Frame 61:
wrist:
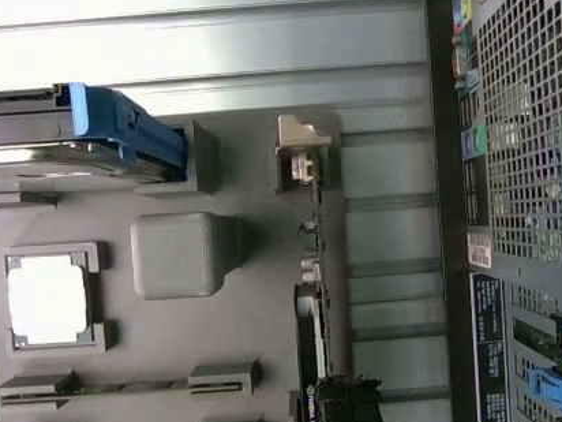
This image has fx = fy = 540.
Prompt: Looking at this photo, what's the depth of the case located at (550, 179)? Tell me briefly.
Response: The camera is 194 mm from the case located at (550, 179).

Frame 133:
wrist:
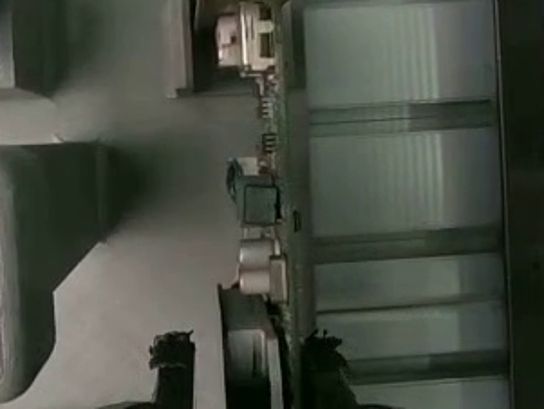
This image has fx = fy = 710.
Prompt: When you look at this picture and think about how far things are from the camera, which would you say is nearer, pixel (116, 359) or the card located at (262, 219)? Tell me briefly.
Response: Going with the card located at (262, 219).

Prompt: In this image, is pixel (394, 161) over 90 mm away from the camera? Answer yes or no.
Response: Yes

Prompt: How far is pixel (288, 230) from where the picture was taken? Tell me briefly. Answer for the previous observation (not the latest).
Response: Maybe 319 mm.

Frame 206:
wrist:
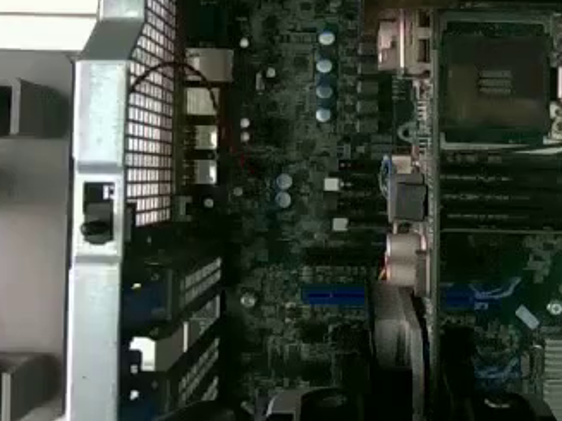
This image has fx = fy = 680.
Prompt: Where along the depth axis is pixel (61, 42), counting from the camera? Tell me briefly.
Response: Roughly 393 mm.

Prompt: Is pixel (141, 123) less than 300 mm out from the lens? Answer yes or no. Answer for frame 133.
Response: Yes

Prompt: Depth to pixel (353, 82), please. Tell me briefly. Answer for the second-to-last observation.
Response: About 219 mm from the camera.

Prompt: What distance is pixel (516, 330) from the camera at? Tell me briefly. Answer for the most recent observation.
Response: The depth is 354 mm.

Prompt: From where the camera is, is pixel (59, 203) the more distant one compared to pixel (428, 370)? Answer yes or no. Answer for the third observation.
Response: Yes

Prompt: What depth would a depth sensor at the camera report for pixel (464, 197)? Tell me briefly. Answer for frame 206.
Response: Approximately 353 mm.

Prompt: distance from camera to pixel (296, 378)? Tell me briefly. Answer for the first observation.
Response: Estimated at 318 mm.

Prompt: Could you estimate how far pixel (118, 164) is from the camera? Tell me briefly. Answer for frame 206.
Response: Maybe 223 mm.

